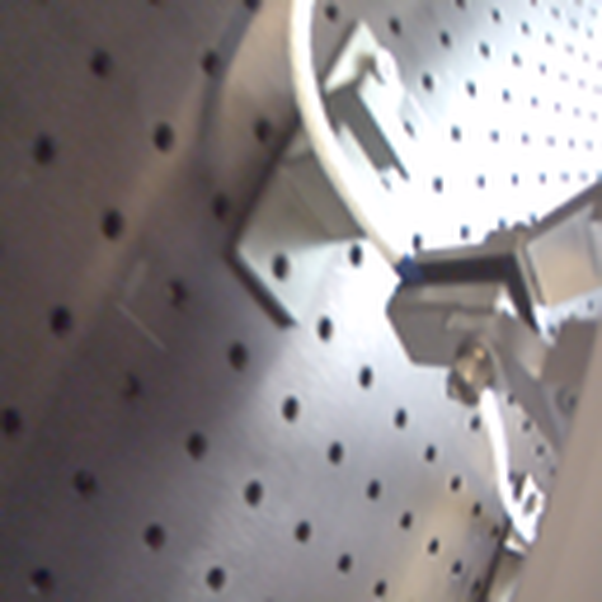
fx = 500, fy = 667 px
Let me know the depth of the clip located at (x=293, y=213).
about 157 millimetres
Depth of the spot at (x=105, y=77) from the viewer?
about 124 millimetres
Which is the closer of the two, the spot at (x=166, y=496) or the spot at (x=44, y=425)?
the spot at (x=44, y=425)
